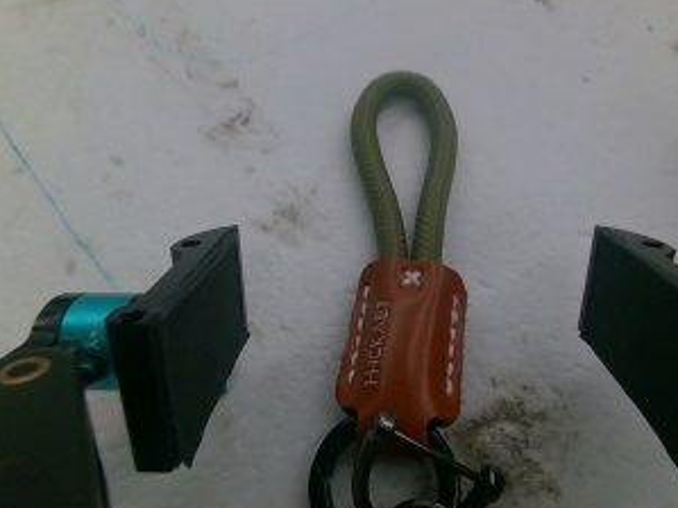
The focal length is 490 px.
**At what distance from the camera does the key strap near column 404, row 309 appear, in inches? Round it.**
Approximately 4in.

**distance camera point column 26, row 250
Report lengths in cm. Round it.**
Approximately 13cm.

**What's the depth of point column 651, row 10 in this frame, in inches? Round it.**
Approximately 7in.

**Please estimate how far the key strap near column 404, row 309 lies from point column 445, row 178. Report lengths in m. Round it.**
Approximately 0.04m.

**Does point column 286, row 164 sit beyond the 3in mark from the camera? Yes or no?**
Yes.

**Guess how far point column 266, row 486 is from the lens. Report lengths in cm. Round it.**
Approximately 10cm.

